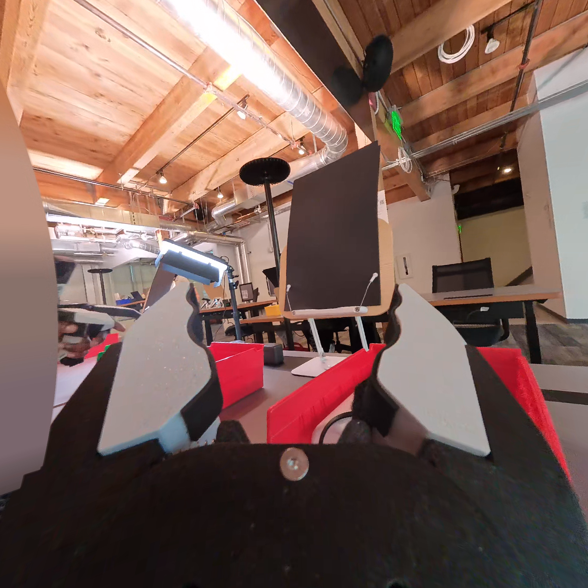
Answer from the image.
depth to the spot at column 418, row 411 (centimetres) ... 6.4
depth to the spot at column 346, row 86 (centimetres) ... 212.4
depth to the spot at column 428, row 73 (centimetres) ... 315.1
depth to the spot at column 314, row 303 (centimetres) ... 65.6
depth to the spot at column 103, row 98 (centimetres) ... 282.4
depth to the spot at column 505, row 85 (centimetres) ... 351.2
